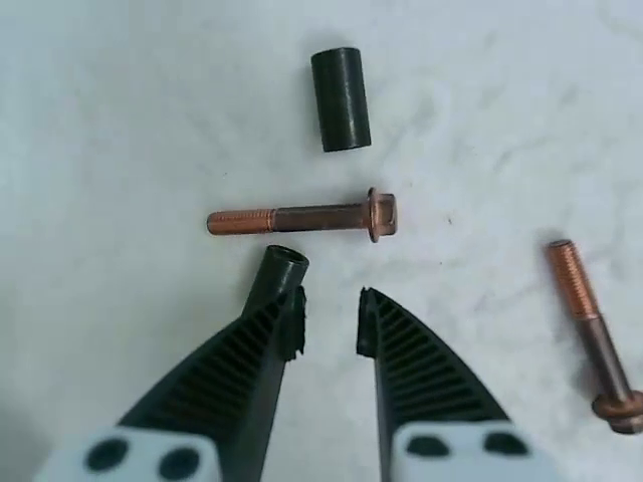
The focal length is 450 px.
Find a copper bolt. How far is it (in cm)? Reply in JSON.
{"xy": [301, 216], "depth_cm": 17.3}
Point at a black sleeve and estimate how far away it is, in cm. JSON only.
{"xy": [278, 274], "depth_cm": 17.2}
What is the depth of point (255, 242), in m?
0.186
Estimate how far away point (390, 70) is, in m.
0.168
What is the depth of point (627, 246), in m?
0.164
